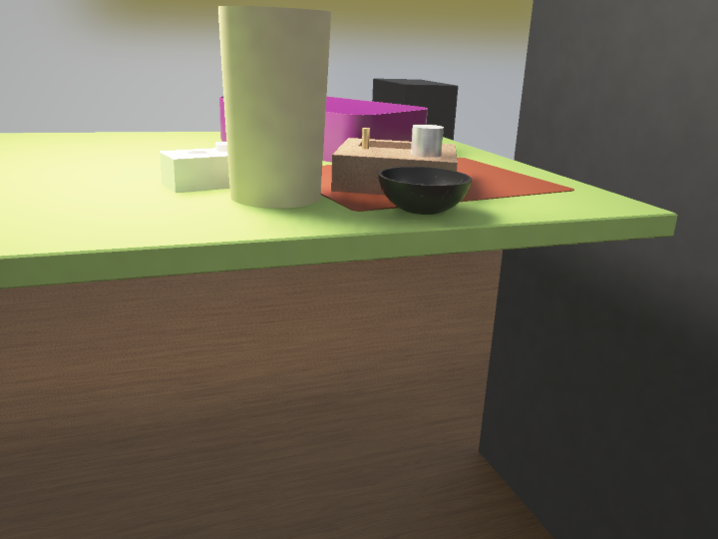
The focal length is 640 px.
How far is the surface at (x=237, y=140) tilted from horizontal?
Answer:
around 88 deg
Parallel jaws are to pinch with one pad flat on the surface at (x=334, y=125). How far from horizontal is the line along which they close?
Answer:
around 0 deg
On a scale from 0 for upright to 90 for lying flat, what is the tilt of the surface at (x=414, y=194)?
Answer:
around 19 deg
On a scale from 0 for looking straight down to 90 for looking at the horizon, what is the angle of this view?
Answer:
around 70 deg
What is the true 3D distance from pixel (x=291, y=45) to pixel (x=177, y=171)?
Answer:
around 0.204 m
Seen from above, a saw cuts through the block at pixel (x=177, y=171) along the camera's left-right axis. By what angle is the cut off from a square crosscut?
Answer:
around 56 deg
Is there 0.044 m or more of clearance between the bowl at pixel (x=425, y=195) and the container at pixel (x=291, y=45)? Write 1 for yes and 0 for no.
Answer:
1
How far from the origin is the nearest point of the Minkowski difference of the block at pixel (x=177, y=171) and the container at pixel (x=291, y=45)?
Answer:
around 0.016 m
